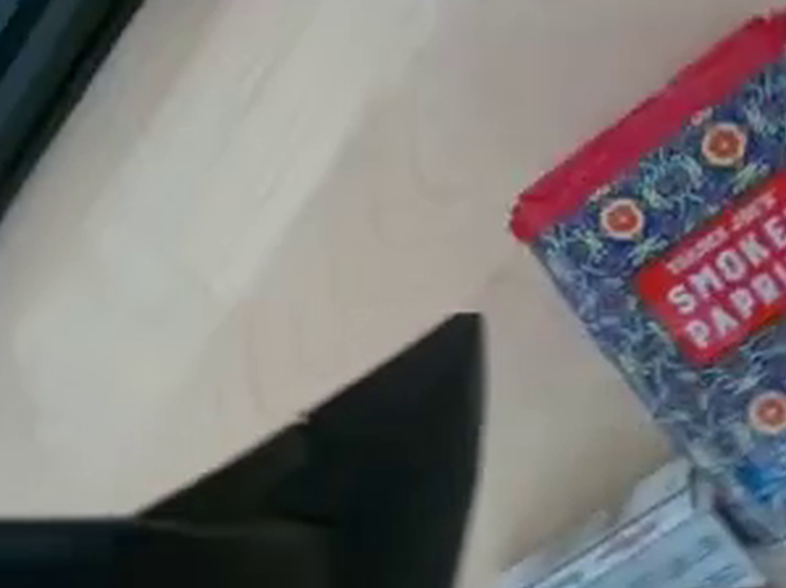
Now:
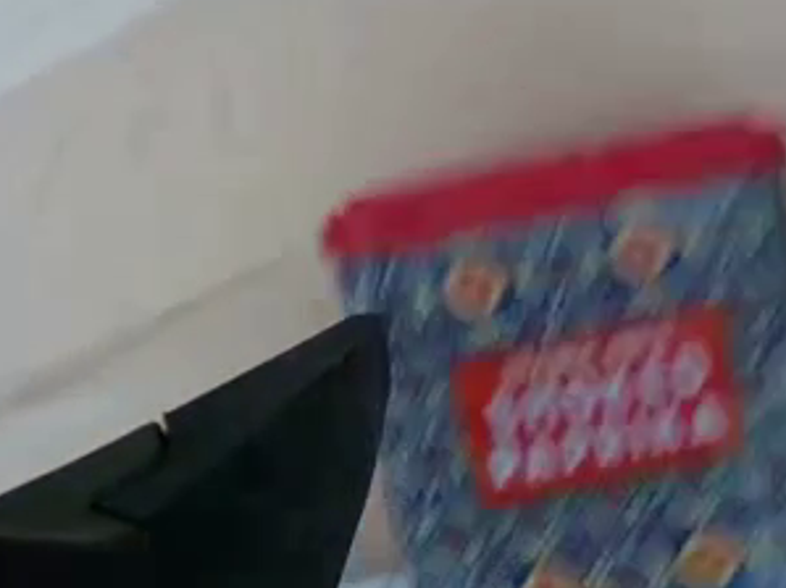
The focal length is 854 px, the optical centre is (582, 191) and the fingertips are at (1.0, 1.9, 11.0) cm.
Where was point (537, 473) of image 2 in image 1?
[725, 326]
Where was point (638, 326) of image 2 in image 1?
[747, 195]
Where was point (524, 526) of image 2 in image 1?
[732, 366]
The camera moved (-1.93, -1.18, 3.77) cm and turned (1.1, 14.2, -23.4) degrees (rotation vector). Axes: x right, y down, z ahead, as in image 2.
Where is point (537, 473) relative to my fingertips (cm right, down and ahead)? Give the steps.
In image 1: (725, 326)
Lens distortion: small
Corrected for the turn = (725, 326) rotated by (-1.1, -14.2, 23.4) degrees = (449, 345)
Disparity in y = 345 - 473 = -128 px
Pixels from centre = 345 - 191 = 154 px
Depth = (focal length * move down - pixels from centre * move ahead) / disparity = (854 * (-1.18) - 154 * 3.77) / (-128) = (-1007.72 - 580.58) / (-128) = -1588.3 / (-128) = 12.4 cm
Right of the camera = (x - centre x) * depth / focal length = (537 - 582) * 12.4 / 854 = -0.7 cm
Down from the camera = (y - centre y) * depth / focal length = (473 - 191) * 12.4 / 854 = 4.1 cm
From the fingertips = (right, down, depth) - fingertips = (-0.7, 4.1, 12.4) - (1.0, 1.9, 11.0) = (-1.7, 2.2, 1.4) cm
Between the fingers? no
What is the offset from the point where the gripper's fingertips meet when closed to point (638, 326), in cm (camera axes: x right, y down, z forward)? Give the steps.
In image 1: (747, 195)
Lens distortion: small
Corrected for the turn = (747, 195) rotated by (-1.1, -14.2, 23.4) degrees = (521, 233)
Disparity in x = 521 - 638 = -117 px
Pixels from centre = 521 - 582 = -61 px
Depth = (focal length * move right - pixels from centre * move ahead) / disparity = (854 * (-1.93) - (-61) * 3.77) / (-117) = (-1648.22 - (-229.97)) / (-117) = -1418.25 / (-117) = 12.1 cm
Right of the camera = (x - centre x) * depth / focal length = (638 - 582) * 12.1 / 854 = 0.8 cm
Down from the camera = (y - centre y) * depth / focal length = (326 - 191) * 12.1 / 854 = 1.9 cm
From the fingertips = (right, down, depth) - fingertips = (0.8, 1.9, 12.1) - (1.0, 1.9, 11.0) = (-0.2, 0.0, 1.1) cm
Between the fingers? maybe
